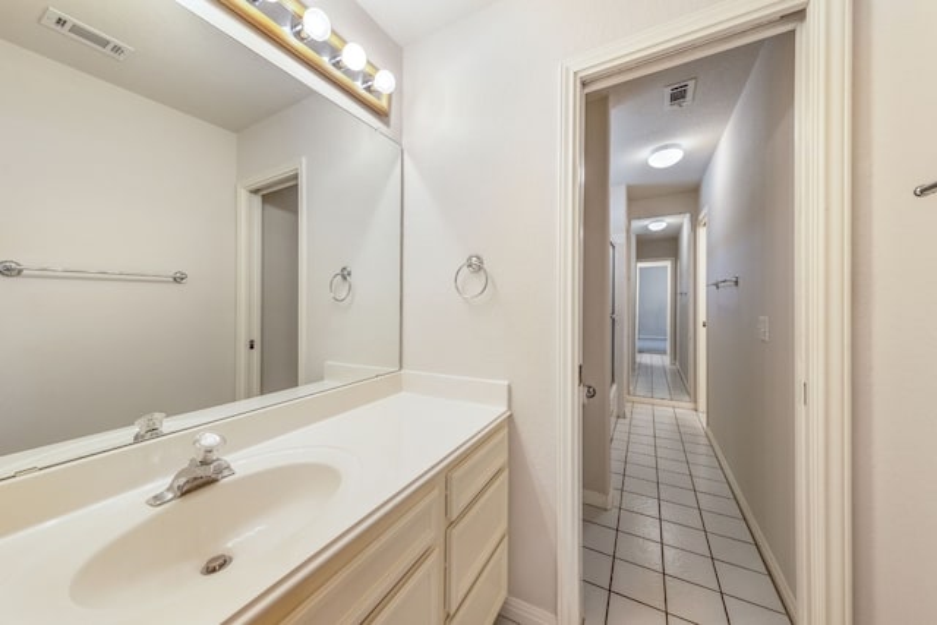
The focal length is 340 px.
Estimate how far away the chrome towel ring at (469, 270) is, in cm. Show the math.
Endpoints: (470, 254), (470, 300)
True size ~ 18.5 cm
Size in pixels = 300 - 254 = 46 px
Depth = focal length * true size / size in pixels = 340 * 18.5 / 46 = 136.7 cm
